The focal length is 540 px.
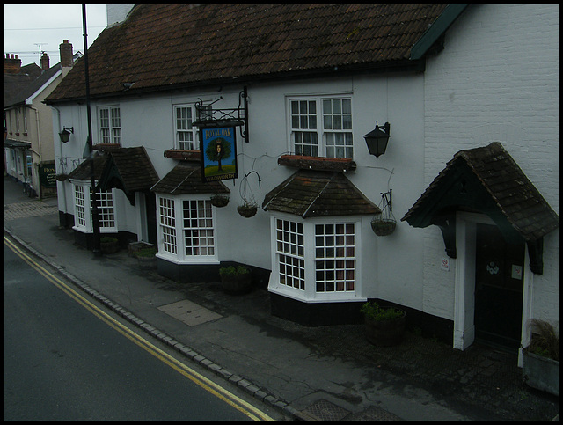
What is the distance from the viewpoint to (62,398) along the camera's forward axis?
9023mm

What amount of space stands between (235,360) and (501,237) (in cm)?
550

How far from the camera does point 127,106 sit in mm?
18594

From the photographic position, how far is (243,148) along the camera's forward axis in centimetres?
1430

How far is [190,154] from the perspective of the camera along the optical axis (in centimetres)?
1568

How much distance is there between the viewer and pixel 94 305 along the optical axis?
45.8ft

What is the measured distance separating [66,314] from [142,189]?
5481 mm

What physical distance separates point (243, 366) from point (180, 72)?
9.38 m

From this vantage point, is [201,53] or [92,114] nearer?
[201,53]

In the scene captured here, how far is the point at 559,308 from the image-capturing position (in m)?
8.85

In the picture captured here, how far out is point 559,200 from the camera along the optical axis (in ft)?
28.7

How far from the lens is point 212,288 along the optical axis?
1507 centimetres

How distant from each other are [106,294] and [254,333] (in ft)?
16.8

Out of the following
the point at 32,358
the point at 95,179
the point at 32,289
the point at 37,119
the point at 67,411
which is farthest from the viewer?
the point at 37,119

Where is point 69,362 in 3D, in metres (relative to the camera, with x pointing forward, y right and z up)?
(10.47, -4.10, -2.90)

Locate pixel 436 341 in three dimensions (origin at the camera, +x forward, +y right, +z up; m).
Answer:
(10.77, 3.10, -2.58)

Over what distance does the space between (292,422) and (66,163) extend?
18938 mm

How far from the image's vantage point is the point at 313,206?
37.2 feet

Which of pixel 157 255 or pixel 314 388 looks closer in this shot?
pixel 314 388

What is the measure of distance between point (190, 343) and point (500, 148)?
7119 mm

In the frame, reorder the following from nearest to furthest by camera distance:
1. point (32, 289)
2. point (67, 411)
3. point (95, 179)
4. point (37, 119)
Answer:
point (67, 411)
point (32, 289)
point (95, 179)
point (37, 119)

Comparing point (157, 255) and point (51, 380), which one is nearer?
point (51, 380)

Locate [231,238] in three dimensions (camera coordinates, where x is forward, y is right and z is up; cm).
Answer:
(1516, -140, -72)
